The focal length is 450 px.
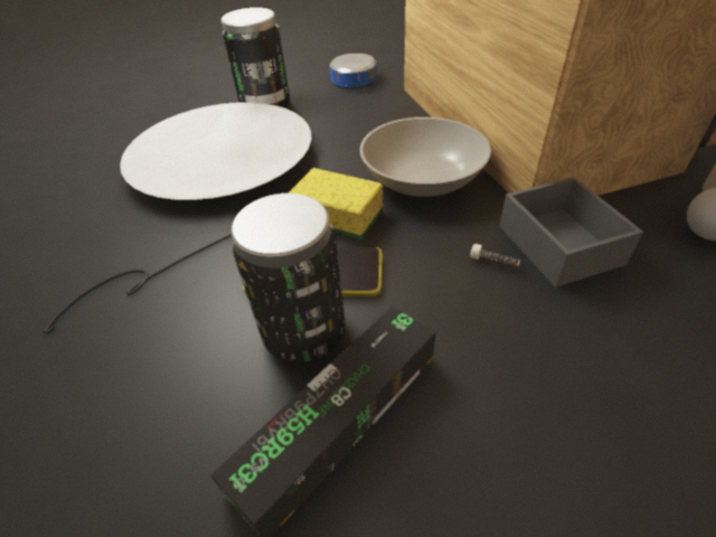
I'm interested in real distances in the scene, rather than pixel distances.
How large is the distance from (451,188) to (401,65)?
473 mm

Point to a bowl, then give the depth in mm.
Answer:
[424,154], 636 mm

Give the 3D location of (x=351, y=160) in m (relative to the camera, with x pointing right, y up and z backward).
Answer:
(-0.009, 0.155, -0.650)

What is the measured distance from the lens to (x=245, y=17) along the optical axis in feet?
2.26

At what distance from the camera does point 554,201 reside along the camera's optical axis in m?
0.53

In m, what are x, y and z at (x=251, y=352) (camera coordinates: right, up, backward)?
(-0.099, -0.078, -0.419)

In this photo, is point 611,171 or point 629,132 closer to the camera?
point 629,132

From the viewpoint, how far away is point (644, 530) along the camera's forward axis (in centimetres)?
30.0

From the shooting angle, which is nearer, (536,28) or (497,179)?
(536,28)

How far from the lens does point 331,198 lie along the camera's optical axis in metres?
0.52

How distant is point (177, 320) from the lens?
45.2 centimetres

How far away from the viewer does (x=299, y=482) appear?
303 mm

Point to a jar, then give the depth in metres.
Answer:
(256, 57), 0.696 metres

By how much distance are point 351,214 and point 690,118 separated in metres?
0.41

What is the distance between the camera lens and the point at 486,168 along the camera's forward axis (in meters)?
0.61

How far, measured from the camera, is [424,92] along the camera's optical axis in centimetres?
73.5

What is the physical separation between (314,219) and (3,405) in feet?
1.05

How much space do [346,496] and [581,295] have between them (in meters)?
0.29

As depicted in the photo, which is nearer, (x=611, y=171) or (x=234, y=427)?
(x=234, y=427)

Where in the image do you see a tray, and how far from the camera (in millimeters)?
[571,227], 516 millimeters
